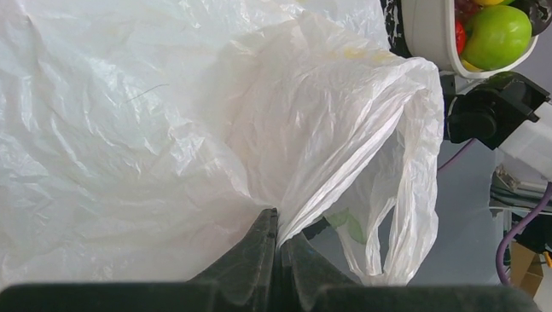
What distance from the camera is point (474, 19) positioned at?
47.6 centimetres

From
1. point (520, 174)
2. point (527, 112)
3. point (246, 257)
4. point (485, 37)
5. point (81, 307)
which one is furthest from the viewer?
point (520, 174)

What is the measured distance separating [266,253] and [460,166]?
2.101ft

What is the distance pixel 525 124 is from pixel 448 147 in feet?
0.710

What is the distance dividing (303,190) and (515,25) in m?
0.462

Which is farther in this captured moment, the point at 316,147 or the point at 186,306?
the point at 316,147

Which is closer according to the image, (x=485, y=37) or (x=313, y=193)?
(x=313, y=193)

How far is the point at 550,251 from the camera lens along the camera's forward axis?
1.497m

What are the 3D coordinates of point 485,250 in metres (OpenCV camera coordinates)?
(0.451, 0.202, 0.768)

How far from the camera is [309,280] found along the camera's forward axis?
0.252 feet

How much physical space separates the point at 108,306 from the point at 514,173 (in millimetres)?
869

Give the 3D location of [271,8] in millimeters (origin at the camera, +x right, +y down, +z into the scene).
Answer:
(-3, -109, 279)

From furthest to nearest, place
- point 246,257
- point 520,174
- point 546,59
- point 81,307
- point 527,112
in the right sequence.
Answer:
point 520,174 → point 546,59 → point 527,112 → point 246,257 → point 81,307

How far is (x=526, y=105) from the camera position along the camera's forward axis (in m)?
0.400

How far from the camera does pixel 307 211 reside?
0.399 feet

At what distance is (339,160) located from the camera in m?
0.130

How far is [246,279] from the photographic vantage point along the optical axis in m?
0.079

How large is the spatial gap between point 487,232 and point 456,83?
37.2 centimetres

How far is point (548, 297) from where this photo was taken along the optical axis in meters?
2.378

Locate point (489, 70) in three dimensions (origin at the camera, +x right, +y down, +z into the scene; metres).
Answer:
(0.283, -0.113, 0.486)

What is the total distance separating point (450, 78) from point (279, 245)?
1.802 feet

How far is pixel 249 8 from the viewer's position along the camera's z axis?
0.274m

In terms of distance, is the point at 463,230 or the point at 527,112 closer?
the point at 527,112
